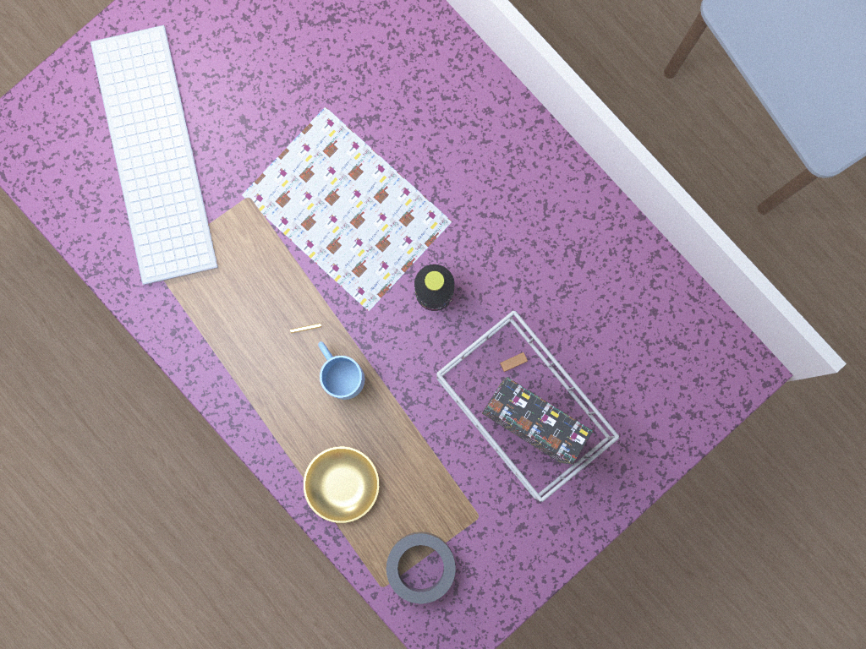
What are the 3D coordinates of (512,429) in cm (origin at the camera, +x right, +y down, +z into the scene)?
(12.7, 16.9, 211.4)

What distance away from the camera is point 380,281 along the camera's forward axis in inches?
88.24

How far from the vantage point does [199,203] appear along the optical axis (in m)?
2.24

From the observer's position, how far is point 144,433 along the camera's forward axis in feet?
9.70

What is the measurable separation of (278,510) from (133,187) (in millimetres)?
972

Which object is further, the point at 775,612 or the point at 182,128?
the point at 775,612

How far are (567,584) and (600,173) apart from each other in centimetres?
107.1

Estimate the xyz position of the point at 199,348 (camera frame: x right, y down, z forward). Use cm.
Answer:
(-39.7, 4.1, 223.1)

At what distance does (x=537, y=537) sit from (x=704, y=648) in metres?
0.91

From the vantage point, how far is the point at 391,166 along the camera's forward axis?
226.0 cm

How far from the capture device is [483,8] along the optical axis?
6.991 feet

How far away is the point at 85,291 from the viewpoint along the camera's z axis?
298.8cm

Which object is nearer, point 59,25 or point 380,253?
point 380,253

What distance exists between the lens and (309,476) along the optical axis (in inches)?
86.32

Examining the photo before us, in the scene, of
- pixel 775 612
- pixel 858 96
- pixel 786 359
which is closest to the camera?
pixel 786 359

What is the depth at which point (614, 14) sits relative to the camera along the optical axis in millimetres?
3046

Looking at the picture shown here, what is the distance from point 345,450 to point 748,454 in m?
1.14

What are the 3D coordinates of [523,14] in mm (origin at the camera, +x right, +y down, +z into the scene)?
(211, -718, 3046)

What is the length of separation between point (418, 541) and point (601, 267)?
0.56m

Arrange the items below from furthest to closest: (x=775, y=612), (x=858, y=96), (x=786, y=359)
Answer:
(x=775, y=612)
(x=858, y=96)
(x=786, y=359)

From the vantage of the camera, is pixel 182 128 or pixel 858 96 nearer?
pixel 182 128

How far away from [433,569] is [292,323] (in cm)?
47.9

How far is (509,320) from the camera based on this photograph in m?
2.23
